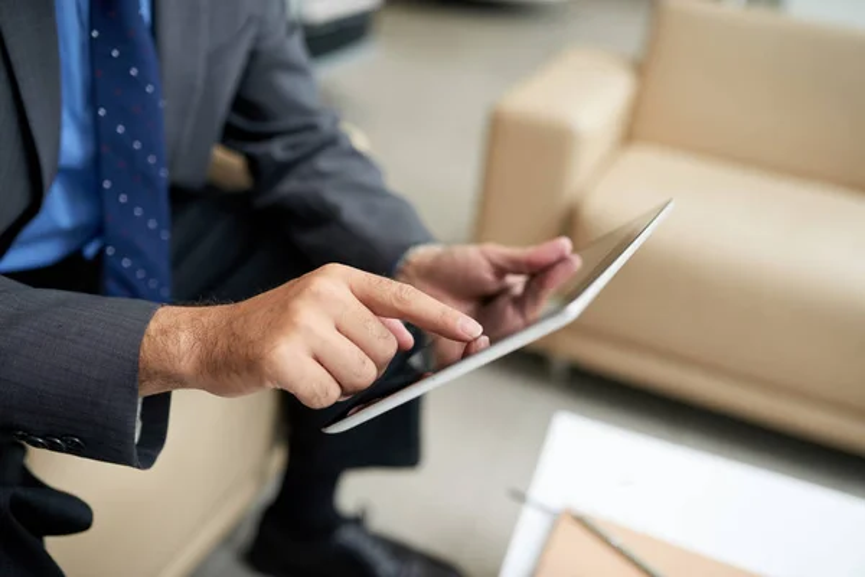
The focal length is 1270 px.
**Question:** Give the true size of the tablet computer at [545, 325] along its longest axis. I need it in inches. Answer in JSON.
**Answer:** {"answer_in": 9}

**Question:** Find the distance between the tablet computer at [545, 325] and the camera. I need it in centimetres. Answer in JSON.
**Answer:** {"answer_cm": 65}

